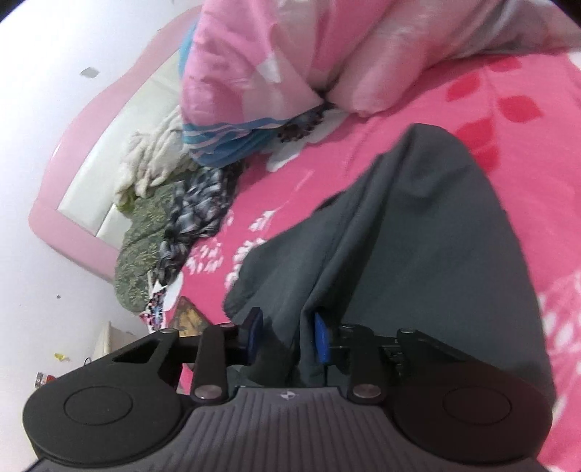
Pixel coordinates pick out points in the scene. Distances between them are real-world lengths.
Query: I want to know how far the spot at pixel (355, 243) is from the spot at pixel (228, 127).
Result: Roughly 33.0 cm in a straight line.
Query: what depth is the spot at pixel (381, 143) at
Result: The depth is 27.8 cm.
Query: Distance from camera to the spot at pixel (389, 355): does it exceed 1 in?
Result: yes
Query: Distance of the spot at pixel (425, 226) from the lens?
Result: Somewhere near 15.3 cm.
